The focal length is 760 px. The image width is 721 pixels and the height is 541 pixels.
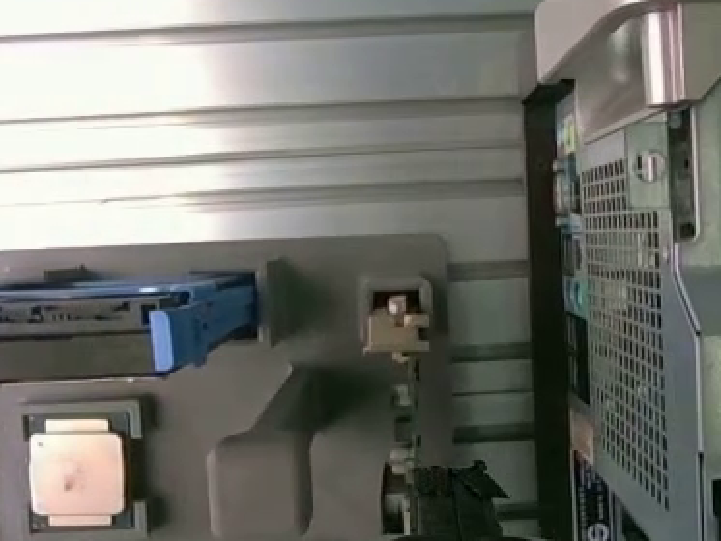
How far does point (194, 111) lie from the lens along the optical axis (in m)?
0.370

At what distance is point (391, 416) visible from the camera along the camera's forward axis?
36.5cm

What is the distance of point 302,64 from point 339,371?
0.148 meters

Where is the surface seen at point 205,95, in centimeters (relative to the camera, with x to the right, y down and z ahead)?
(-7.3, -8.4, 36.8)

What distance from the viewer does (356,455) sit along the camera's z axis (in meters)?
0.366

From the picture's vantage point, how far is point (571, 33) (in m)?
0.250

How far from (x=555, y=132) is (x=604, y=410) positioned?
0.128 metres

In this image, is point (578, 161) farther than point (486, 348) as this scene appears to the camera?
No

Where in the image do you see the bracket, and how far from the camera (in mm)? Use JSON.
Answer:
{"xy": [395, 321], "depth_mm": 243}

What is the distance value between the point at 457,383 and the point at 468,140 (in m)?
0.118

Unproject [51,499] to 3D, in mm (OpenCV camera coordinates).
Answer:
(-140, 104, 356)

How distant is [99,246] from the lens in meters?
0.370

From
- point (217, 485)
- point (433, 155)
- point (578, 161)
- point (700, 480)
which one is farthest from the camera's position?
point (433, 155)

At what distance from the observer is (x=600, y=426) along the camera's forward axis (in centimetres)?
29.8

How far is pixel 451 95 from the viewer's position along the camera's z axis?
0.362 metres

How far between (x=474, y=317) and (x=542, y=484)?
0.084 meters

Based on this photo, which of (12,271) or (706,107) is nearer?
(706,107)

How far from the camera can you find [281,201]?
14.52 inches

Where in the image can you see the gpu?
(414, 453)
